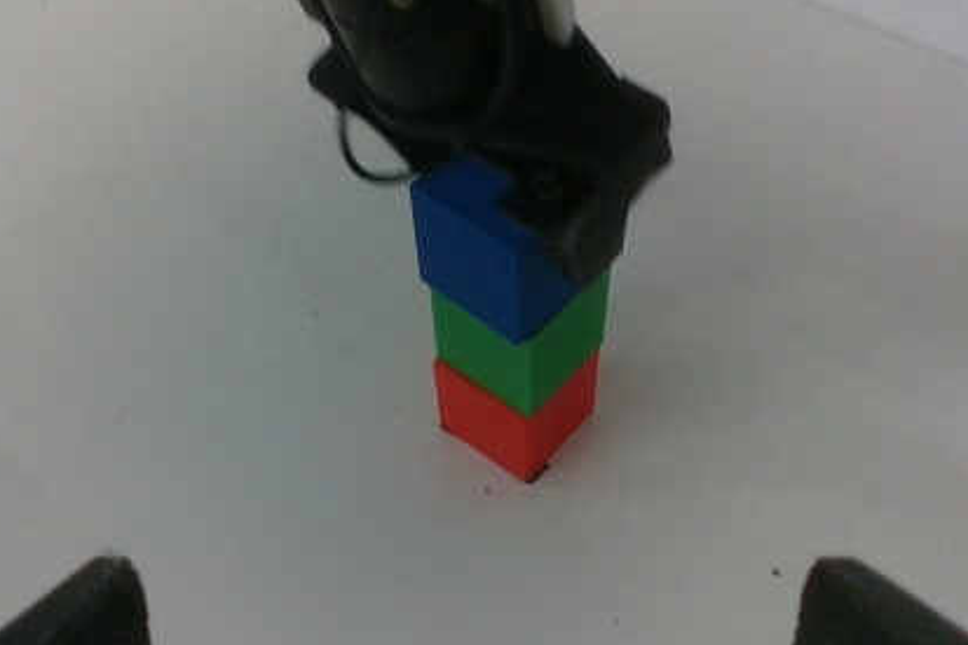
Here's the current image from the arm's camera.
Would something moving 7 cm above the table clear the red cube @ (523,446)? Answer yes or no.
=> Yes.
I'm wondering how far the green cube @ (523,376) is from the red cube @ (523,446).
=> About 5.0 cm.
